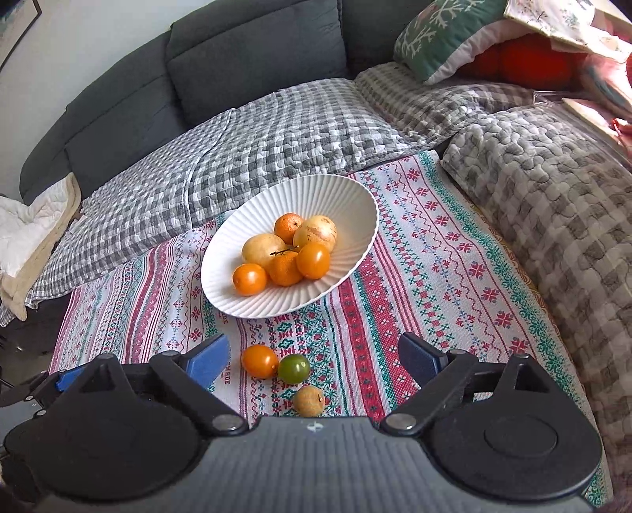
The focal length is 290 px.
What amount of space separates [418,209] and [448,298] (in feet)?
0.409

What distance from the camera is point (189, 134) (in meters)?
0.761

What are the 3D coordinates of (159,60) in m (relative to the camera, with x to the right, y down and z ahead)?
(-0.536, -0.722, 0.726)

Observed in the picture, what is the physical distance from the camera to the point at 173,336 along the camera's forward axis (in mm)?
323

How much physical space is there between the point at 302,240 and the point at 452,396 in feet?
0.789

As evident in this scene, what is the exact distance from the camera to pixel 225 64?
693 millimetres

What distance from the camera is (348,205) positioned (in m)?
0.326

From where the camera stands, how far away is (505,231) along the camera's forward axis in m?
0.268

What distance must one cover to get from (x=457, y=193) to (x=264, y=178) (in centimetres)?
27.6

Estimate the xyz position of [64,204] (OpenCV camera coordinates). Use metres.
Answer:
(-1.025, -0.263, 0.862)

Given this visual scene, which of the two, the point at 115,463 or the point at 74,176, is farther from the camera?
the point at 74,176

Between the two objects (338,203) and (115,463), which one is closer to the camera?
(115,463)

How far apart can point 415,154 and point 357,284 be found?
19.8 cm

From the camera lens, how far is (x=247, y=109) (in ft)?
2.372

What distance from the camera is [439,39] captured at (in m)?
0.336

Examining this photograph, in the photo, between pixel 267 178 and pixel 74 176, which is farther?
pixel 74 176

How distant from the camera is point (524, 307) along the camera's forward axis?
0.201 m

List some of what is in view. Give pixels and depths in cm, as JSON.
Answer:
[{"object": "white ribbed plate", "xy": [347, 197], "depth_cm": 33.2}, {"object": "rough-skinned tan round fruit", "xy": [309, 400], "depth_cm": 20.7}, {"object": "shiny green tomato", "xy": [294, 367], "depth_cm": 23.3}, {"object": "dimpled matt orange mandarin", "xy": [288, 225], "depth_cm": 32.8}]
